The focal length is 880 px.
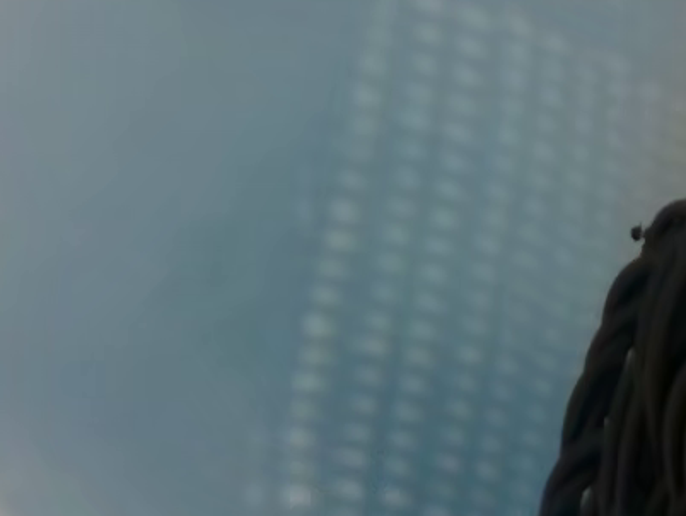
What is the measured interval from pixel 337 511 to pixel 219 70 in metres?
0.126

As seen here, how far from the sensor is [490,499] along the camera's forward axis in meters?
0.283

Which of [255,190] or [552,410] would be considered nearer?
[255,190]

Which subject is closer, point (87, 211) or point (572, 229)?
point (87, 211)

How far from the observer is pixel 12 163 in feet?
0.665

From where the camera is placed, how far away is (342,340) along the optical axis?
0.246 metres

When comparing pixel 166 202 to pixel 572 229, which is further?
pixel 572 229

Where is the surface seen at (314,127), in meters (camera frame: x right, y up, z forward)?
(-0.007, 0.034, 0.235)

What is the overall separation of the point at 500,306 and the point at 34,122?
0.144 meters

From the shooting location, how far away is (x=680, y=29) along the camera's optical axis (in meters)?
0.293

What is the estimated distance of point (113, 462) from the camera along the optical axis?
0.220 metres

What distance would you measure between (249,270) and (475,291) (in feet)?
0.243

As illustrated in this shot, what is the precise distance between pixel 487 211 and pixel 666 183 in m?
0.078

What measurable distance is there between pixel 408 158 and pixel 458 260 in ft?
0.116

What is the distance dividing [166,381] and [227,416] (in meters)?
0.019

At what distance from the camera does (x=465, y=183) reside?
0.850 feet

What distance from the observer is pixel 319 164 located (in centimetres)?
23.7

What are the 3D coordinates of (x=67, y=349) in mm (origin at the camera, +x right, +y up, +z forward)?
(-64, -21, 212)

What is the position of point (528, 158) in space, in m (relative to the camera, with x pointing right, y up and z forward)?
(0.057, 0.031, 0.270)

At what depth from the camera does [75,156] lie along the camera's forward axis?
0.209 meters

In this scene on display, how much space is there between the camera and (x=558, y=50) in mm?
271
